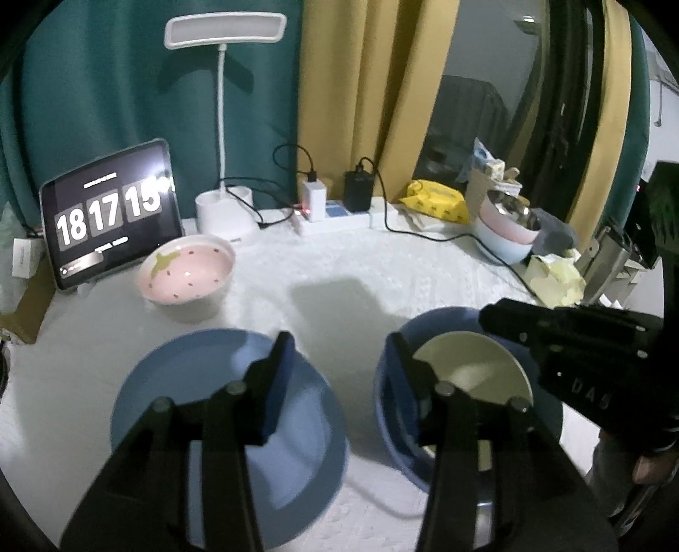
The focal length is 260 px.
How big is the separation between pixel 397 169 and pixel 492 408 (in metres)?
0.478

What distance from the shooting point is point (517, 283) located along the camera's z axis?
376 millimetres

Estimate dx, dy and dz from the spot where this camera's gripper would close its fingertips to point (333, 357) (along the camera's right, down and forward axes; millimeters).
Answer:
(-4, 51, 129)

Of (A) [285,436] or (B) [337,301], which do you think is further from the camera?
(B) [337,301]

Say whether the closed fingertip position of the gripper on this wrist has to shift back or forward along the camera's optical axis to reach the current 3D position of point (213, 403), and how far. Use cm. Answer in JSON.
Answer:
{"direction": "back", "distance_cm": 6.2}

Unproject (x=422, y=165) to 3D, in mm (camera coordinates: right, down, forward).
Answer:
(269, -346, 753)

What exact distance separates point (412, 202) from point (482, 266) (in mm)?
174

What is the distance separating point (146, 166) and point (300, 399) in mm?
389

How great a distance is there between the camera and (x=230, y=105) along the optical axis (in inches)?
12.86

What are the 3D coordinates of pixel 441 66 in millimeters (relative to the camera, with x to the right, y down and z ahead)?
(182, -363, 321)

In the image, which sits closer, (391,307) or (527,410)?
(527,410)

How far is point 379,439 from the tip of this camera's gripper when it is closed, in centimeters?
13.4

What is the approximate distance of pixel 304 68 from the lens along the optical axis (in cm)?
31.2

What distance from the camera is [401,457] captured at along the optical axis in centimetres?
11.9

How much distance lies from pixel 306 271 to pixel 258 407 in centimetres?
28.9

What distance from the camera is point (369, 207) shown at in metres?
0.449

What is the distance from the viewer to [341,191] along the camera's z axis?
0.475m

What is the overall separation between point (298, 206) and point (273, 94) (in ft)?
0.688

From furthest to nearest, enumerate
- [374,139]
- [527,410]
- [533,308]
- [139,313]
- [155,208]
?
[374,139] → [155,208] → [139,313] → [533,308] → [527,410]

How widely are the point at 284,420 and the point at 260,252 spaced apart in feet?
0.835

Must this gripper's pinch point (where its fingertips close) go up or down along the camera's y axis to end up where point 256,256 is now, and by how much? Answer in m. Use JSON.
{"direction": "up", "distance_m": 0.061}

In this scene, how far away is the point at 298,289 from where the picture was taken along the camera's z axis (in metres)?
0.330

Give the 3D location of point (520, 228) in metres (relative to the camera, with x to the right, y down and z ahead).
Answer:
(0.285, -0.071, 0.329)

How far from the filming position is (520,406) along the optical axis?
63 millimetres

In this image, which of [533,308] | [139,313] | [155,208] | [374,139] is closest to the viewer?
[533,308]

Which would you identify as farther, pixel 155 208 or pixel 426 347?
pixel 155 208

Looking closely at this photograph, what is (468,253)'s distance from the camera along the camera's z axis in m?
0.431
